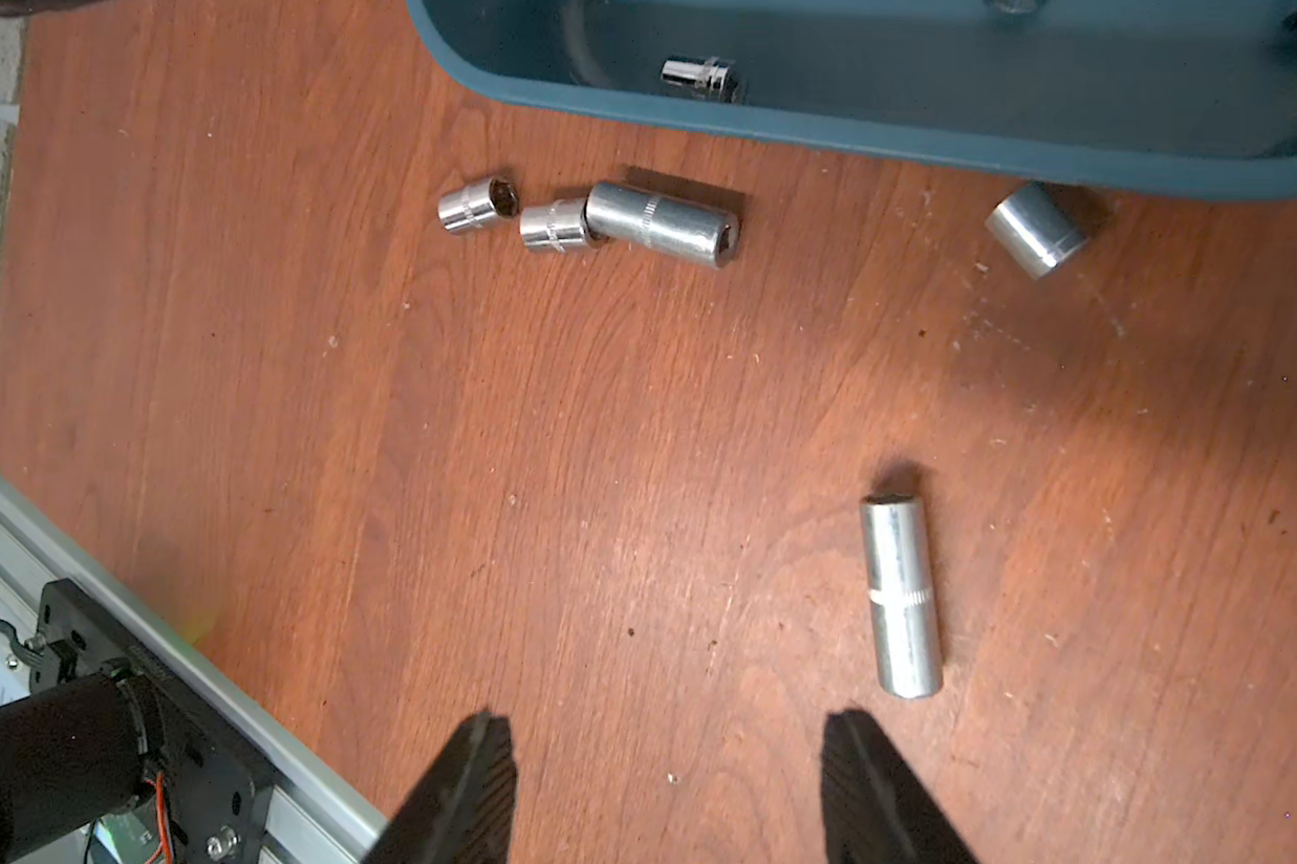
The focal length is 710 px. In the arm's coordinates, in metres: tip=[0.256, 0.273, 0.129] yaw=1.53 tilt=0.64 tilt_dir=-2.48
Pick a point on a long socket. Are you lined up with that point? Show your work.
Long socket: at (903, 599)
Where the gripper would land, going straight down: (863, 554)
Offset right in the image: about 0.013 m
Offset up in the image: about -0.006 m
Image right, in the arm's axes = (cos(yaw), sin(yaw)) = (cos(1.53), sin(1.53)) = (0.041, 0.999)
Image up, in the arm's axes = (-sin(yaw), cos(yaw)) = (-0.999, 0.041)
Move = offset right * image right + offset up * image up = 0.013 * (0.041, 0.999) + (-0.006) * (-0.999, 0.041) = (0.007, 0.013) m
Goal = tip + move = (0.256, 0.273) + (0.007, 0.013) = (0.263, 0.286) m
Distance to move = sqrt(0.007^2 + 0.013^2) = 0.015 m
Lined up (within 0.02 m)? 0.015 < 0.02, so yes
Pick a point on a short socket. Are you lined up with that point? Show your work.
Short socket: at (1036, 227)
Where the gripper would land, going straight down: (863, 554)
Offset right in the image: about 0.044 m
Offset up in the image: about 0.082 m
Image right, in the arm's axes = (cos(yaw), sin(yaw)) = (cos(1.53), sin(1.53)) = (0.041, 0.999)
Image up, in the arm's axes = (-sin(yaw), cos(yaw)) = (-0.999, 0.041)
Move = offset right * image right + offset up * image up = 0.044 * (0.041, 0.999) + 0.082 * (-0.999, 0.041) = (-0.080, 0.047) m
Goal = tip + move = (0.256, 0.273) + (-0.080, 0.047) = (0.176, 0.320) m
Distance to move = sqrt((-0.080)^2 + 0.047^2) = 0.093 m
Lined up (within 0.02 m)? 0.093 >= 0.02, so no
